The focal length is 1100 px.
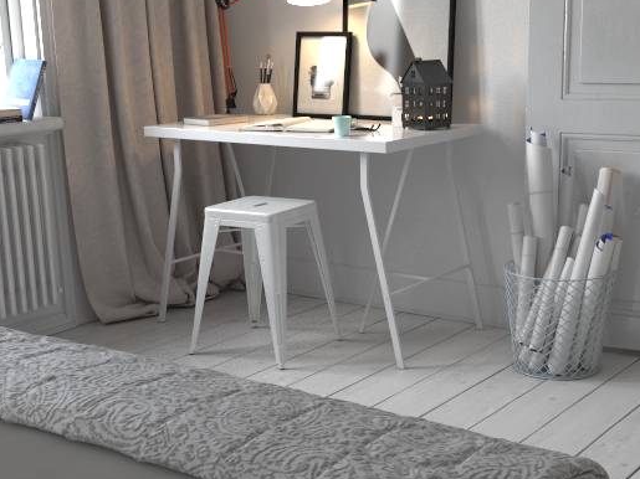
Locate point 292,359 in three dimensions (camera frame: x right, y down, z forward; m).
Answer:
(-0.10, 0.43, 3.89)

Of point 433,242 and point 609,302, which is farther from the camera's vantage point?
point 433,242

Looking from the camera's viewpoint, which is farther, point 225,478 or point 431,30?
point 431,30

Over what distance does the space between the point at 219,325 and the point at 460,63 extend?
4.49 ft

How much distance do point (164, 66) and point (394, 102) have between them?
37.5 inches

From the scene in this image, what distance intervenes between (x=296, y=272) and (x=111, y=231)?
2.78 ft

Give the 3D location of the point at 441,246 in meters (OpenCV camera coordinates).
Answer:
(0.48, 0.03, 4.32)

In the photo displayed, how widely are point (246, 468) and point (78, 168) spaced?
2.96 metres

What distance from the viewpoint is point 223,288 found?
4.86 m

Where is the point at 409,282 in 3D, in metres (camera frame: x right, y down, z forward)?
(0.36, 0.17, 4.44)

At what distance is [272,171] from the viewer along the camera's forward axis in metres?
4.68

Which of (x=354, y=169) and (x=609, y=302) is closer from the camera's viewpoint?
(x=609, y=302)

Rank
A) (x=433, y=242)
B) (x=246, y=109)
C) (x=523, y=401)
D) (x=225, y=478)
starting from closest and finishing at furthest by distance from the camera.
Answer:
(x=225, y=478)
(x=523, y=401)
(x=433, y=242)
(x=246, y=109)

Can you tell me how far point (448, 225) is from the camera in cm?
429

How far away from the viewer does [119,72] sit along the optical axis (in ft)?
14.0

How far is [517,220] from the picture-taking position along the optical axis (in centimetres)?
374

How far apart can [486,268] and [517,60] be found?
0.79m

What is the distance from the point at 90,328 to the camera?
436 cm

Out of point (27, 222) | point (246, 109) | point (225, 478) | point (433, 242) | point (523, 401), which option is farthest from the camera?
point (246, 109)

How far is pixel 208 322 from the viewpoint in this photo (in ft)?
14.4

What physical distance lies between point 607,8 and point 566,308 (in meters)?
1.00

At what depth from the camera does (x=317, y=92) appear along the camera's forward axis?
441 centimetres

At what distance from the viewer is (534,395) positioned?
136 inches
